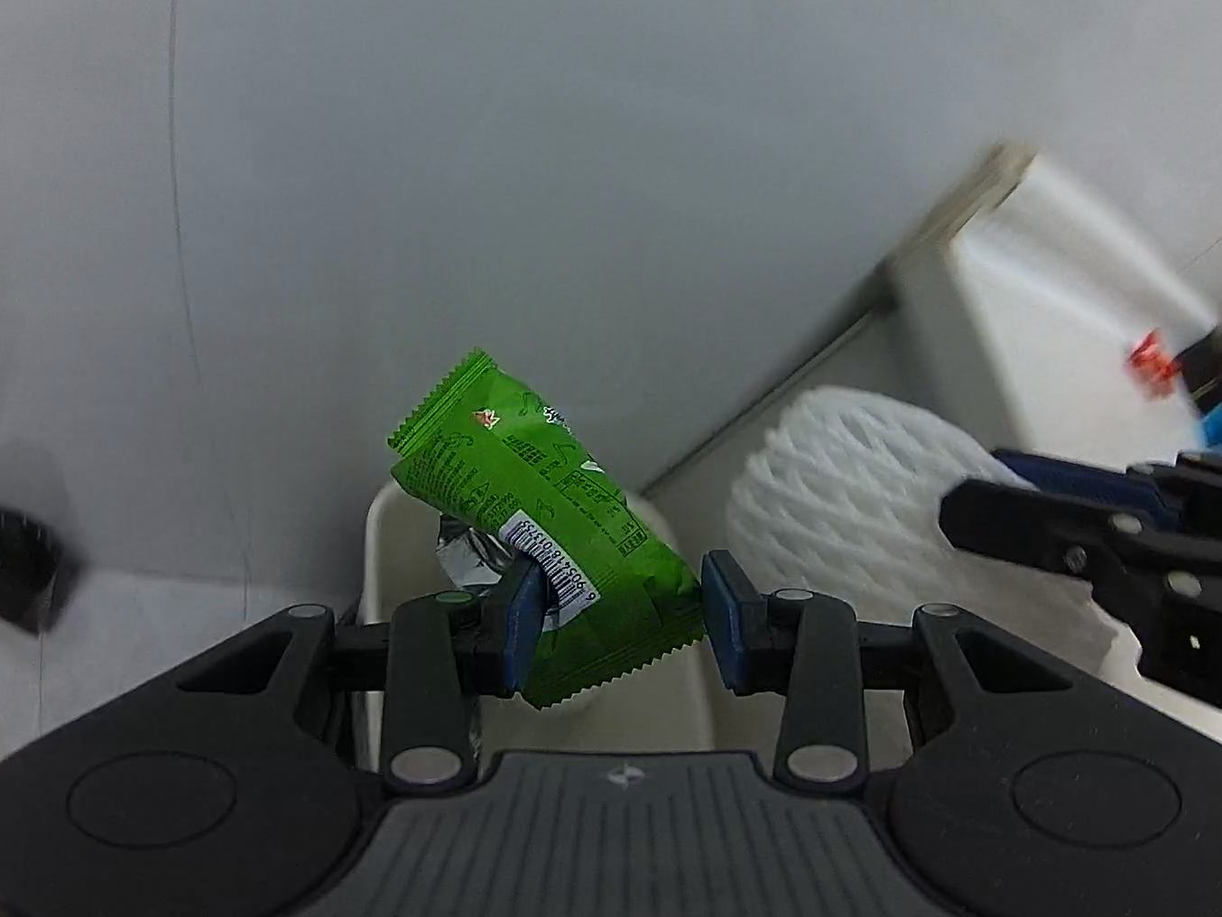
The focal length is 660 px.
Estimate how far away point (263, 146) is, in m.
0.177
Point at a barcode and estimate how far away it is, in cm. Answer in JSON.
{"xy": [525, 533], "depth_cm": 12.5}
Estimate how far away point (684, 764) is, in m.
0.059
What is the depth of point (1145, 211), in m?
0.279
